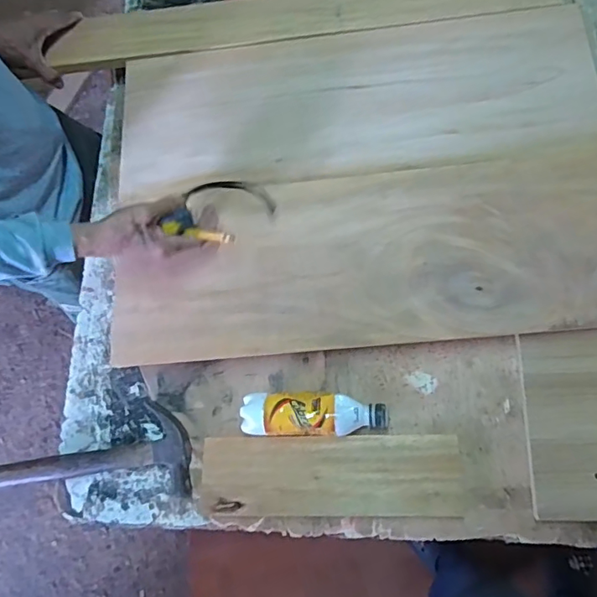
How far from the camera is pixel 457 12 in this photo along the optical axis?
785 mm

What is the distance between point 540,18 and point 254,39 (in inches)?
18.09

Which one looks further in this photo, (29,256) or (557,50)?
(557,50)

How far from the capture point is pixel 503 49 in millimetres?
745

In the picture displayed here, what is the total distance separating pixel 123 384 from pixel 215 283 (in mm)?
221

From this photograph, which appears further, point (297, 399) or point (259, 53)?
point (259, 53)

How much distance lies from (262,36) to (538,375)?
0.68 meters

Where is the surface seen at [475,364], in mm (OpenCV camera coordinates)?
(249, 92, 698)

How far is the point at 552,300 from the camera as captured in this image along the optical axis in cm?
65.8

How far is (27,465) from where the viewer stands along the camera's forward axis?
30.40 inches

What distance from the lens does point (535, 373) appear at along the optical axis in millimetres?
662

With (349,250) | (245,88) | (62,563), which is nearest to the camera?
(349,250)

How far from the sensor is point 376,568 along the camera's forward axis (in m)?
1.45

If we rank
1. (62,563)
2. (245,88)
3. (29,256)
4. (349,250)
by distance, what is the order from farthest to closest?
(62,563)
(245,88)
(349,250)
(29,256)

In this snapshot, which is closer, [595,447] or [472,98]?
[595,447]

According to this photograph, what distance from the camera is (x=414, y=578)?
142.4 cm

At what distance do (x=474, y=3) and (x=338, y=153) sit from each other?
34.4 cm

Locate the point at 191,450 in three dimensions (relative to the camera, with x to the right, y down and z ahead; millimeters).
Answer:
(-150, 215, 743)

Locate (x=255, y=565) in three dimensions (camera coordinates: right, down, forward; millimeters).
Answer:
(-115, 731, 1442)

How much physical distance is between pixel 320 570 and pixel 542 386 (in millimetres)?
1056

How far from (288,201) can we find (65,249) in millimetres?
292

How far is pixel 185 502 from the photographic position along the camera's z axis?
730 mm

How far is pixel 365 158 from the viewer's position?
29.25 inches
